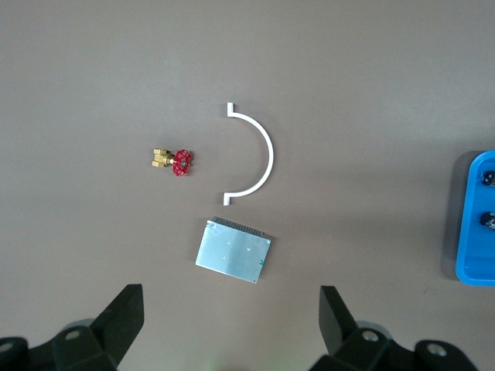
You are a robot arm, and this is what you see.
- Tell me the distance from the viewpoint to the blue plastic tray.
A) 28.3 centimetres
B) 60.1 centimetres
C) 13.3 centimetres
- B
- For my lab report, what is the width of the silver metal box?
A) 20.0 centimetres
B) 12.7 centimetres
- B
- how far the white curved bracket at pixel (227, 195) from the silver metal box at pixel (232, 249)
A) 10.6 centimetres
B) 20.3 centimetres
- A
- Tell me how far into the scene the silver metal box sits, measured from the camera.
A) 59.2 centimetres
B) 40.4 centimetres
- A
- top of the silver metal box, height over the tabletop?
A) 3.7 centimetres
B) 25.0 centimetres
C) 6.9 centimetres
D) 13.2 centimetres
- A
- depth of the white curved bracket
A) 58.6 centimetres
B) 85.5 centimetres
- A
